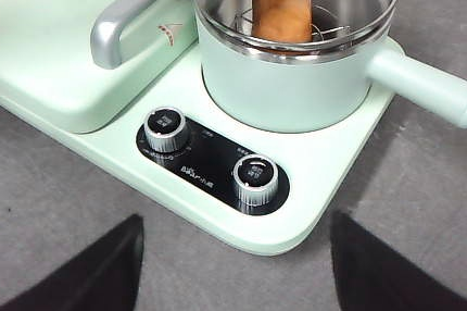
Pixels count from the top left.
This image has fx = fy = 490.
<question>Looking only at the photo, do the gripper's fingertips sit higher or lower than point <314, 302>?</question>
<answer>higher</answer>
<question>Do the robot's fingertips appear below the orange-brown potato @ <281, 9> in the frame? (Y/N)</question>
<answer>Y</answer>
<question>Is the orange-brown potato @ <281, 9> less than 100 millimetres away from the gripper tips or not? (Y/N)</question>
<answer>N</answer>
